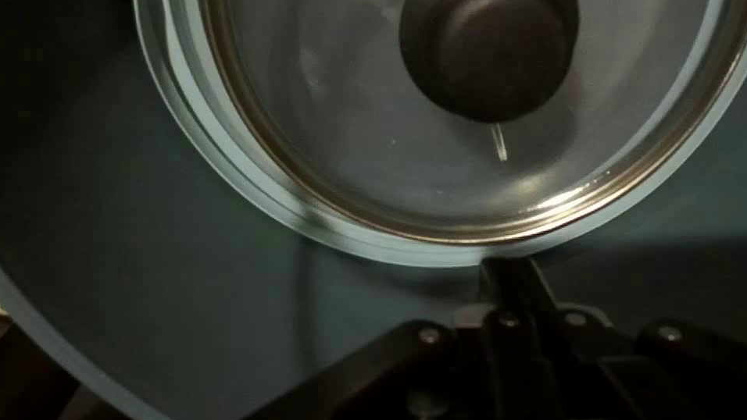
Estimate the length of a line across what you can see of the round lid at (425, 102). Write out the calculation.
True span ≈ 17.8 cm
Edge pixels: (231, 102), (713, 102)
Span in pixels = 713 - 231 = 482 px
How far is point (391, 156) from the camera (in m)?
0.232
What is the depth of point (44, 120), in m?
0.171
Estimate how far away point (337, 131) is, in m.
0.226
